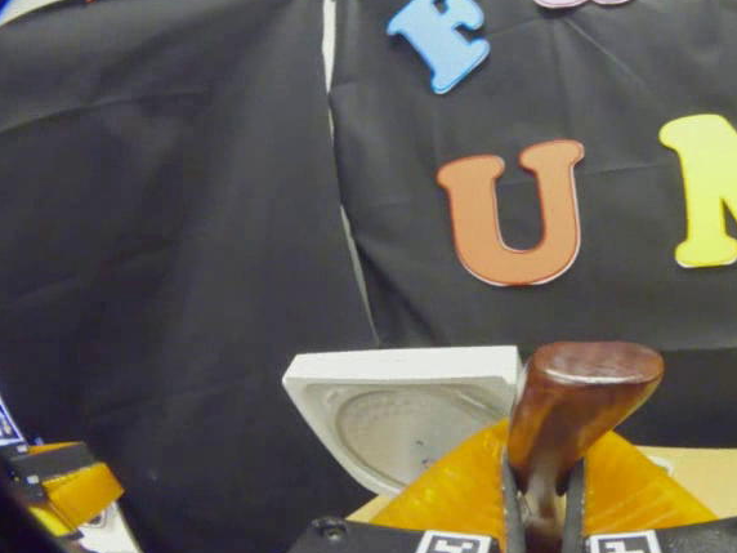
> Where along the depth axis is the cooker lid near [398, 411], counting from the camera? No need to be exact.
339 millimetres
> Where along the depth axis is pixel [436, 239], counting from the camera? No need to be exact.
900 millimetres
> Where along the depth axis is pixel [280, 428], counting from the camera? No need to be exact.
1034 millimetres
